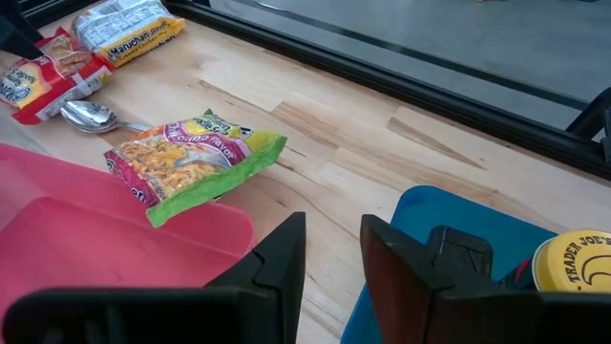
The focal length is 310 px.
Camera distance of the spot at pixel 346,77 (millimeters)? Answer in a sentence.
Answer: The spot at pixel 346,77 has a depth from the camera of 378 millimeters.
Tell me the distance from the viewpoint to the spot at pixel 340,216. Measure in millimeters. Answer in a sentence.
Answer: The distance between the lens and the spot at pixel 340,216 is 271 millimeters.
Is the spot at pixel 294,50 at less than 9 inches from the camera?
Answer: no
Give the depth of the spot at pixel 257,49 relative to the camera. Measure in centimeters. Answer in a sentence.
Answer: The distance from the camera to the spot at pixel 257,49 is 42.5 centimeters.
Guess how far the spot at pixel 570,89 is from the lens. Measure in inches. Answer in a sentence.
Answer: From where the picture was taken, the spot at pixel 570,89 is about 64.0 inches away.
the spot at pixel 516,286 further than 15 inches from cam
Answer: no
